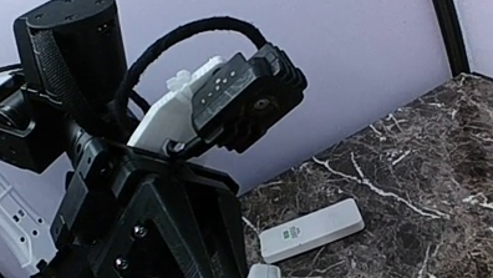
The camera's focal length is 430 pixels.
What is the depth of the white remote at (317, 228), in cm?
55.7
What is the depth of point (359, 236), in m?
0.511
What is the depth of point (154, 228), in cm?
19.4
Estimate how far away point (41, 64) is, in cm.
23.5
